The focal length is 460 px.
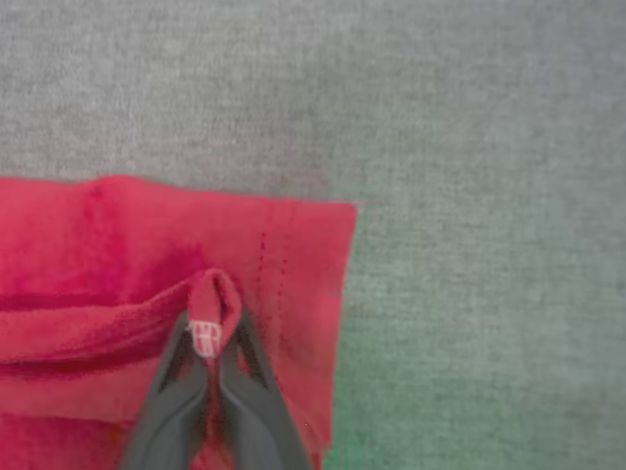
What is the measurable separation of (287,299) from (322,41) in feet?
0.24

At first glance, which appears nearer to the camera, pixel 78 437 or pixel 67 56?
pixel 78 437

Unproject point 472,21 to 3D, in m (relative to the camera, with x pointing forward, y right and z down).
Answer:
(0.138, 0.042, -0.058)

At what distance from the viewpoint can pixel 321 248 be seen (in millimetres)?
103

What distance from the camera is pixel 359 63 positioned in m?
0.13

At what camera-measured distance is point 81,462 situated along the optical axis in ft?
0.30

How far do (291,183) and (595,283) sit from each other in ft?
0.25

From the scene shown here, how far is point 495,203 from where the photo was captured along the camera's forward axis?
12.8cm

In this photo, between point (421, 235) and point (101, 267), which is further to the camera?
point (421, 235)

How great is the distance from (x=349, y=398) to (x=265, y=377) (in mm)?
45

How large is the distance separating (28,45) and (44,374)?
0.09 m

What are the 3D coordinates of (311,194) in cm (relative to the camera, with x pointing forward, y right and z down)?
(12.1, -0.1, -1.0)

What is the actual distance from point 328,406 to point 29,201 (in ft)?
0.28

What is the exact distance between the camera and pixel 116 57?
11.9cm

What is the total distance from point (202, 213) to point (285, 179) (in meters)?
0.03

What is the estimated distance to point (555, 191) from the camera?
0.13 m

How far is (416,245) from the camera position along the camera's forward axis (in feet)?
0.40

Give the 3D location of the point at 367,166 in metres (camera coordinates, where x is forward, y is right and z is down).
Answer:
(0.125, 0.013, -0.018)

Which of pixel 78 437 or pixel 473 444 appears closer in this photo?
pixel 78 437

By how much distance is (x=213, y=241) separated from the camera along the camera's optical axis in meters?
0.10

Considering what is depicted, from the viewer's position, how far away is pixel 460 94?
0.435 feet
